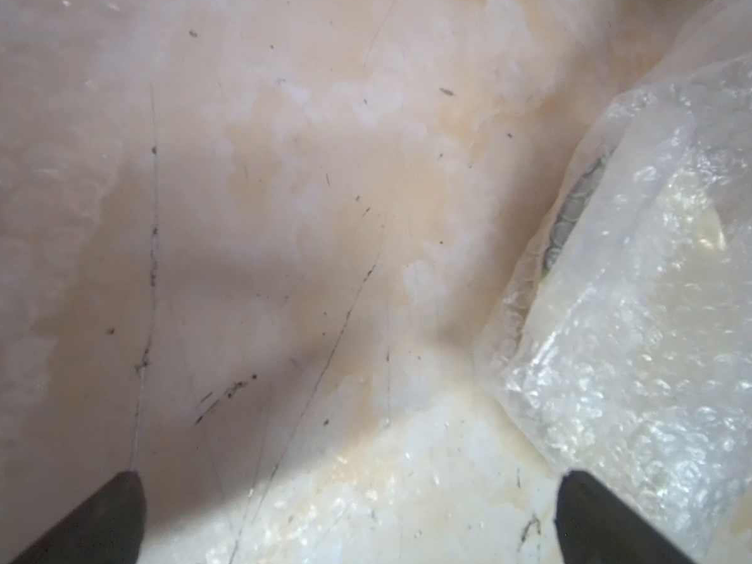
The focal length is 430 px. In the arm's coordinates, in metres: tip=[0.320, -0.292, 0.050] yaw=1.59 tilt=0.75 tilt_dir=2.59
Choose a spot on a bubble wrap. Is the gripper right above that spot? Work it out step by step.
Bubble wrap: pixel (661, 352)
Going straight down, the gripper lands at: (293, 453)
Offset right in the image ≈ 0.140 m
Offset up in the image ≈ 0.023 m
Image right, in the arm's axes = (cos(yaw), sin(yaw)) = (cos(1.59), sin(1.59)) = (-0.019, 1.000)
Image up, in the arm's axes = (-sin(yaw), cos(yaw)) = (-1.000, -0.019)
Move = offset right × image right + offset up × image up = 0.140 × (-0.019, 1.000) + 0.023 × (-1.000, -0.019) = (-0.026, 0.140) m
New position = tip + move = (0.320, -0.292) + (-0.026, 0.140) = (0.294, -0.152) m
Length of the move = √((-0.026)² + 0.140²) = 0.142 m
Lined up (within 0.02 m)? 0.142 ≥ 0.02, so no
